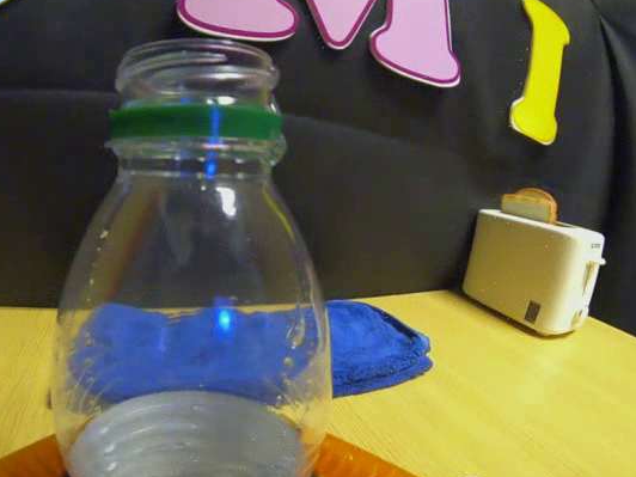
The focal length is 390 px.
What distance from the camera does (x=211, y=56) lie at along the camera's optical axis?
7.1 centimetres

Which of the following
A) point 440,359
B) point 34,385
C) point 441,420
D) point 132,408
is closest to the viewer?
point 132,408

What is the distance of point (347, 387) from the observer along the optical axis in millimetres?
315

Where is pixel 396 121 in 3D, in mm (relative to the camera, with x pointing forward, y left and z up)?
(432, -101, 152)

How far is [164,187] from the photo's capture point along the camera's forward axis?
70mm

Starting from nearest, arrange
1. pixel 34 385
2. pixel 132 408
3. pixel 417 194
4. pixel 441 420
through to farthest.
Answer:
1. pixel 132 408
2. pixel 34 385
3. pixel 441 420
4. pixel 417 194

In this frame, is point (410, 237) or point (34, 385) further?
point (410, 237)

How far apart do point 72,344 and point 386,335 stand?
354 millimetres

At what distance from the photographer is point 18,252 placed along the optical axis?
292mm

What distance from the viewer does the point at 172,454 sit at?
65 mm

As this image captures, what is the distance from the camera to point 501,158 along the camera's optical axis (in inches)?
22.98

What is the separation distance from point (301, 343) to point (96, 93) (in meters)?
0.313

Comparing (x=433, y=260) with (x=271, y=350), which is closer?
(x=271, y=350)

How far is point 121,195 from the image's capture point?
0.230 feet

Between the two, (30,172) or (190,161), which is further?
(30,172)

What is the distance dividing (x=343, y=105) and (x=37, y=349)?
0.418m

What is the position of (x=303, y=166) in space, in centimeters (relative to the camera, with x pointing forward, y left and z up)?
(39.5, 1.3, 8.4)

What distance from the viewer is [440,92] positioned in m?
0.456

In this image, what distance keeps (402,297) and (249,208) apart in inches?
20.50

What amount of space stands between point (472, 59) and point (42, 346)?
67.2cm

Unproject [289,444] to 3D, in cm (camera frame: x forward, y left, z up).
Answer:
(7.6, 0.2, -5.3)

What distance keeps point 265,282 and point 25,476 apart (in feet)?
0.301

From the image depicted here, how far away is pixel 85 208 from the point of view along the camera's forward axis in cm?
30.9
